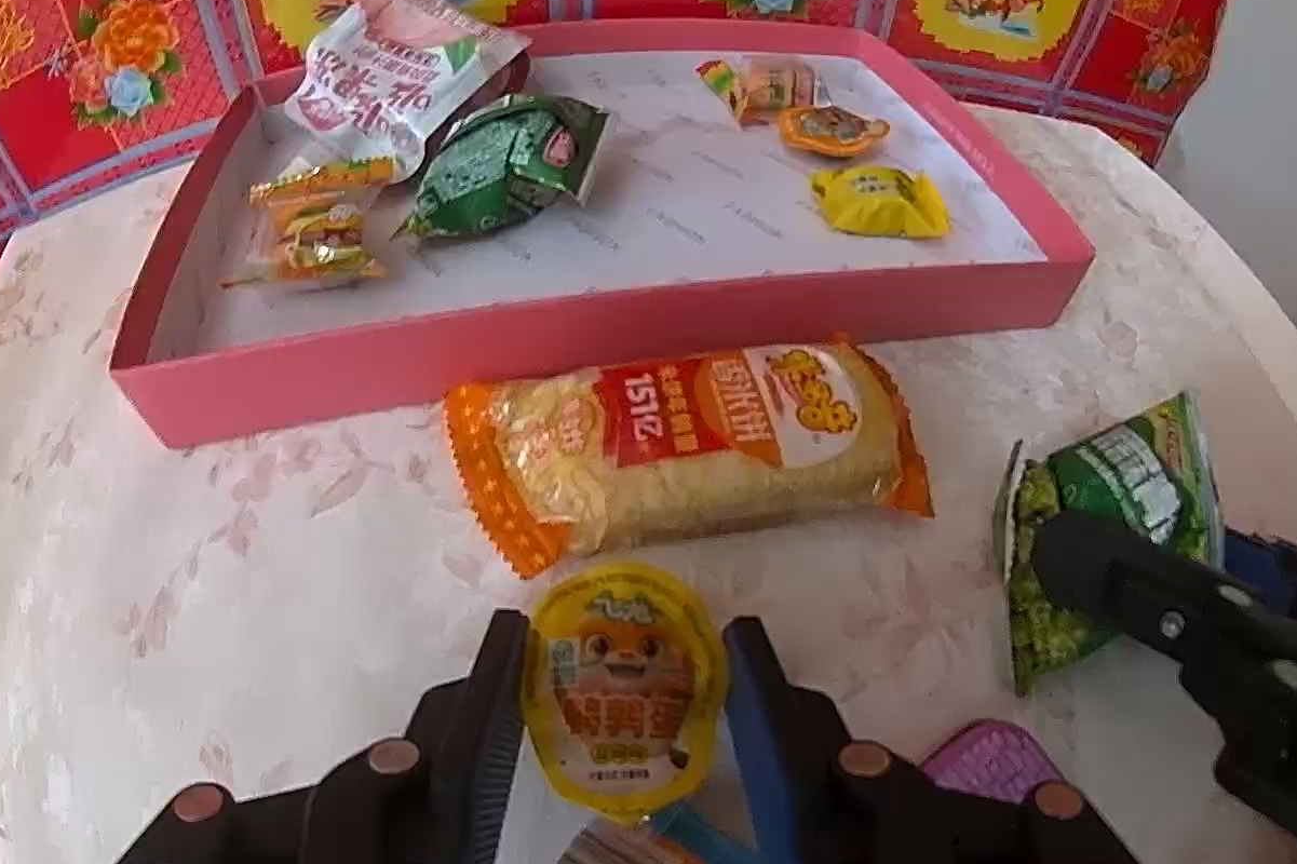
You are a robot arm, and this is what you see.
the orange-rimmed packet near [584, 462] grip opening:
3.8 cm
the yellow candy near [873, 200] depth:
19.2 cm
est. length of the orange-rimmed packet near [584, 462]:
10.0 cm
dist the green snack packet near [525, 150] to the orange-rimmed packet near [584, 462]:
9.4 cm
